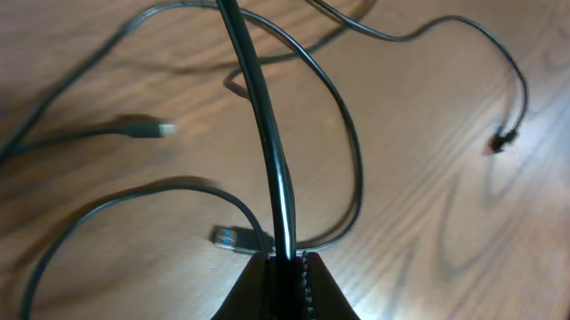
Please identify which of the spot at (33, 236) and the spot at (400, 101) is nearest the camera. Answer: the spot at (33, 236)
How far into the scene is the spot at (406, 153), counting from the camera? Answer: 29.6cm
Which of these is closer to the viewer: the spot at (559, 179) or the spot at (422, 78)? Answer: the spot at (422, 78)
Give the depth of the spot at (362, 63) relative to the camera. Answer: 29.8cm
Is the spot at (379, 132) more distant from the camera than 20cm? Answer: yes
